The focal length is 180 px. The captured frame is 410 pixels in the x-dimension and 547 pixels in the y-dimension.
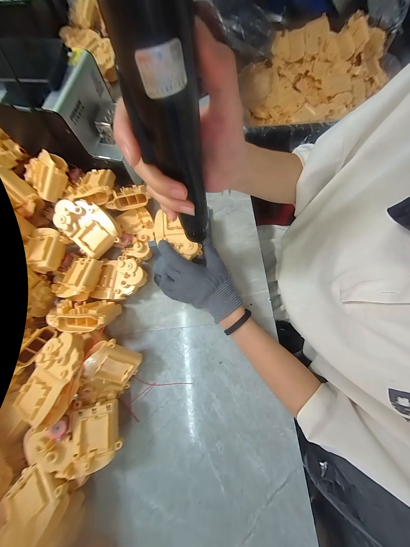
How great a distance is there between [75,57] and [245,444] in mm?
626

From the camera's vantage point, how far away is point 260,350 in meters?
0.255

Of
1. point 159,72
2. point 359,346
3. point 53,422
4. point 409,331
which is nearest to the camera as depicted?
point 159,72

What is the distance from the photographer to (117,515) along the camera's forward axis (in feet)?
0.816

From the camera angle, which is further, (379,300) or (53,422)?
(53,422)

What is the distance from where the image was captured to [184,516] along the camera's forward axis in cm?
25.3

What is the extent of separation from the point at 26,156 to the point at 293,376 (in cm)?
57.0

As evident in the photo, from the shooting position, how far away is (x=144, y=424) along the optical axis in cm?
27.7

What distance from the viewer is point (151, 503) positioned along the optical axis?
0.846ft

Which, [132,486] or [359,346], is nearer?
[359,346]

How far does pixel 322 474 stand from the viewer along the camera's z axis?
0.768ft

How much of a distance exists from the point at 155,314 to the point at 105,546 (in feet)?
0.996

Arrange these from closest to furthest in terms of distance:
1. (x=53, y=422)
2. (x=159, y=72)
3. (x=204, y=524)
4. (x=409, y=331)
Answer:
(x=159, y=72) < (x=409, y=331) < (x=53, y=422) < (x=204, y=524)

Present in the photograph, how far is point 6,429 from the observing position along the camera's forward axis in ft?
0.818

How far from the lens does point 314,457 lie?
0.251 metres

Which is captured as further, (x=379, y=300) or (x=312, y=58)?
(x=312, y=58)

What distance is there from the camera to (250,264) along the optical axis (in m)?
0.334

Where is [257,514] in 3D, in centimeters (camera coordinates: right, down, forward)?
(7.4, 34.1, 25.2)

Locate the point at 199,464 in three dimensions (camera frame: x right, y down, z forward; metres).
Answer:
(-0.008, 0.284, 0.265)

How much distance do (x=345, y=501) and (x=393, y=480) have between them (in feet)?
0.358

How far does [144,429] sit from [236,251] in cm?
32.9

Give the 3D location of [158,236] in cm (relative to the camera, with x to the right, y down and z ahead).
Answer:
(-7.7, -6.1, 29.3)

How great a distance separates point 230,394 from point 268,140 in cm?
57.8
